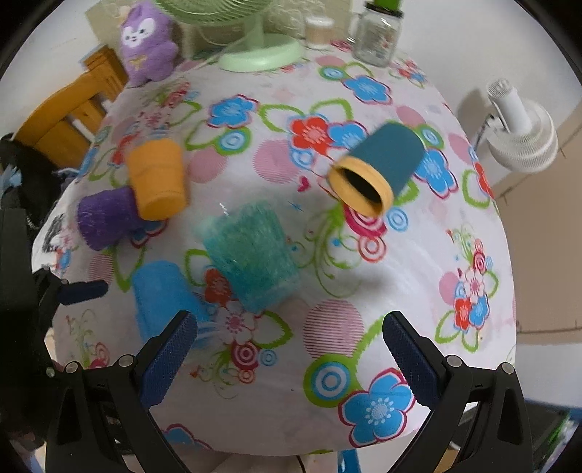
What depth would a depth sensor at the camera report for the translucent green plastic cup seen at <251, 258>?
It's roughly 6.2 inches from the lens.
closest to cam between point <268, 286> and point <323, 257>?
It looks like point <268, 286> is nearer.
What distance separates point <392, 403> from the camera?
Looks like 6.7 inches.
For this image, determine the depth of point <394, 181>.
Around 7.0 inches.
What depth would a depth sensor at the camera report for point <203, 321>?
Depth: 7.5 inches.
